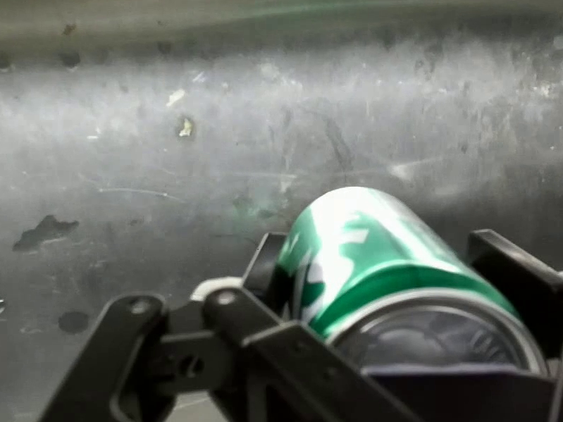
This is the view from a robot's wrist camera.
Prompt: Determine whether the green can seen at (x=390, y=268) is positioned at a distance of less than 5.4 centimeters from the camera. (Y/N)
Response: N

Prompt: Find which of the surface at (x=59, y=45) and the surface at (x=298, y=404) lies farther from the camera.
Response: the surface at (x=59, y=45)

Prompt: What's the camera depth reading for the surface at (x=514, y=391)?
Response: approx. 9.2 centimeters

Prompt: Checking: how far is the surface at (x=311, y=56) from my camera right now?
Response: approx. 20.6 centimeters

Prompt: What is the distance between the camera and the surface at (x=311, y=162)?
Response: approx. 21.3 centimeters

Prompt: I want to know how far the surface at (x=448, y=46) is from the camera.
Response: approx. 20.8 centimeters

Prompt: The surface at (x=75, y=330) and the green can seen at (x=390, y=268): distance?
Response: approx. 16.0 centimeters

Prompt: Estimate the distance from the camera to the surface at (x=75, y=330).
Response: approx. 22.2 centimeters

